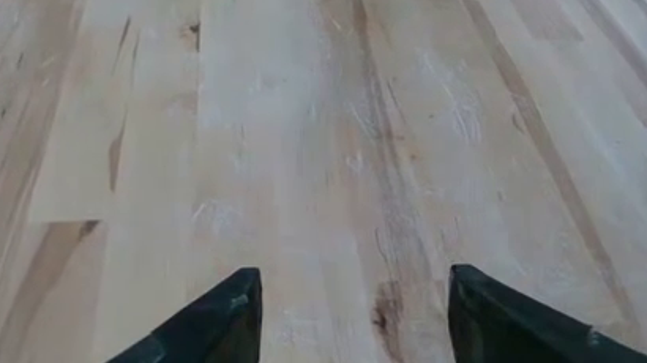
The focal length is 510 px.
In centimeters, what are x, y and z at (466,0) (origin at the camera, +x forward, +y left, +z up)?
(45.6, -12.3, 15.6)

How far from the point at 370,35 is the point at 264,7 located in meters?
0.089

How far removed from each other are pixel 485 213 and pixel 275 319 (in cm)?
14.0

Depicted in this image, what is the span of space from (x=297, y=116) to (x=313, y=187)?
0.061 meters

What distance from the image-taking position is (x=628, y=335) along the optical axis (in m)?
0.262

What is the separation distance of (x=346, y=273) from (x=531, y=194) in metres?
0.131

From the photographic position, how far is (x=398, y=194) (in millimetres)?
307

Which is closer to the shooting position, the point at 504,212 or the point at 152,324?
the point at 152,324

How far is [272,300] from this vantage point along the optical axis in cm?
25.4

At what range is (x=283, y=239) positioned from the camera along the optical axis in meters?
0.278

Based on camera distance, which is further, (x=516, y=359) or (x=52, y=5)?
(x=52, y=5)

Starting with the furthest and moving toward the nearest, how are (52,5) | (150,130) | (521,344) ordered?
(52,5) > (150,130) > (521,344)

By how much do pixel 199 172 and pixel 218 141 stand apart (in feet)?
0.091

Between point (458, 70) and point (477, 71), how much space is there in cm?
1.4

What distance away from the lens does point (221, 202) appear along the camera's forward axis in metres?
0.290

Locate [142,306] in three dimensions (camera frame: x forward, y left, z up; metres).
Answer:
(0.244, 0.088, -0.061)

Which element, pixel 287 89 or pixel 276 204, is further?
pixel 287 89

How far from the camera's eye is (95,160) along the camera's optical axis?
0.986 feet

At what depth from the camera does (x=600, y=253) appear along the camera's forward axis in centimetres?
29.4

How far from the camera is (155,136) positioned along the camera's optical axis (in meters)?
0.318

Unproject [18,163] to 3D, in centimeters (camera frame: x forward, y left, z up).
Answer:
(29.3, 17.9, 1.1)

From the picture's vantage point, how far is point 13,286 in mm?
243

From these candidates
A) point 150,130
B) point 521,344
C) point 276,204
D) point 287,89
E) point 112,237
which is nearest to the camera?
point 521,344
